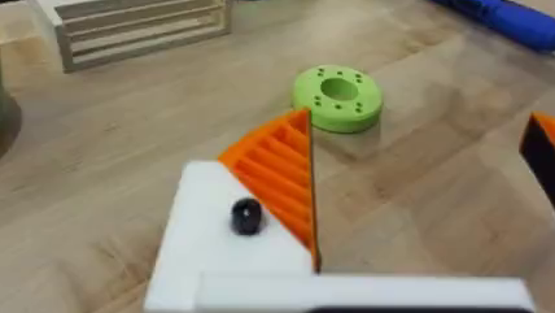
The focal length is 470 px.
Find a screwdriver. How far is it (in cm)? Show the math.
Pixel: (532, 27)
Endpoints: (496, 31), (509, 1)
Size in pixels = √((509 − 496)² + (31 − 1)²) = 33 px
True size ≈ 4.2 cm
Depth = focal length × true size ÷ size in pixels = 470 × 4.2 ÷ 33 = 59.8 cm
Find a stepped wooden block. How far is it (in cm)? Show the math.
Pixel: (117, 12)
Endpoints: (38, 24), (230, 0)
Size in pixels = √((230 − 38)² + (24 − 0)²) = 193 px
True size ≈ 19.1 cm
Depth = focal length × true size ÷ size in pixels = 470 × 19.1 ÷ 193 = 46.5 cm
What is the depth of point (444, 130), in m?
0.467
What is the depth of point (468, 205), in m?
0.391
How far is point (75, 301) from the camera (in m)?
0.282
